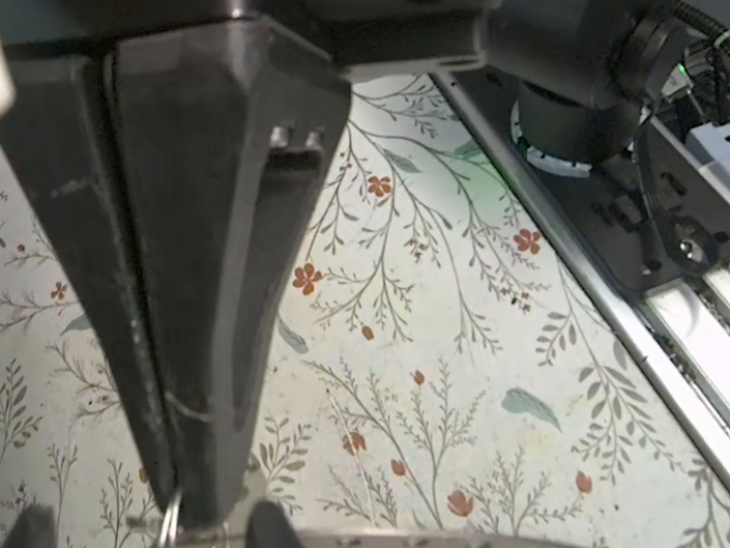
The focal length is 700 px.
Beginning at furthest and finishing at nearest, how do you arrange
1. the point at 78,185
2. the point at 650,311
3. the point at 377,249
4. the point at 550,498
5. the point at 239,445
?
1. the point at 377,249
2. the point at 650,311
3. the point at 550,498
4. the point at 239,445
5. the point at 78,185

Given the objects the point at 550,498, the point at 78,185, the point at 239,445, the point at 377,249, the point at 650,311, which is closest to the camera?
the point at 78,185

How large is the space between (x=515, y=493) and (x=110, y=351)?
1.064 feet

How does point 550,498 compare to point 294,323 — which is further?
point 294,323

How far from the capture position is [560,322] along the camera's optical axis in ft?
1.444

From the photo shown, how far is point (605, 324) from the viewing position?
1.438 feet

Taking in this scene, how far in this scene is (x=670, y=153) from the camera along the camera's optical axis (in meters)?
0.468

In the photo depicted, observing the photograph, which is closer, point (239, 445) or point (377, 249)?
point (239, 445)

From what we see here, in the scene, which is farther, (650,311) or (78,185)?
(650,311)

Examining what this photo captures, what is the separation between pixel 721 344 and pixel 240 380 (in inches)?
14.17

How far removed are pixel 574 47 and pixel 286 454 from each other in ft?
0.815

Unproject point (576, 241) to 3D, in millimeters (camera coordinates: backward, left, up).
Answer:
(-459, -112, 21)

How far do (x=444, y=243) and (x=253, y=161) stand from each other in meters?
0.375

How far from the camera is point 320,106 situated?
0.401 feet

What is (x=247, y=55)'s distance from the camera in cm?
8.7

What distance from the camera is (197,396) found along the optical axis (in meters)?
0.111

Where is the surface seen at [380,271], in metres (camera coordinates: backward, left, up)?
(-0.465, -0.005, 0.003)

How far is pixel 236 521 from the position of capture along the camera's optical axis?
0.433 ft

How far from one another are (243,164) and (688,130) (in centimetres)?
44.3

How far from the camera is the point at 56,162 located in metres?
0.097

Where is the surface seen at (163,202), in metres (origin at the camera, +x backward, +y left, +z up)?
(-0.097, 0.028, 0.009)

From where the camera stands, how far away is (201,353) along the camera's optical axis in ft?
0.353

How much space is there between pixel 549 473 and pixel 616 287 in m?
0.102
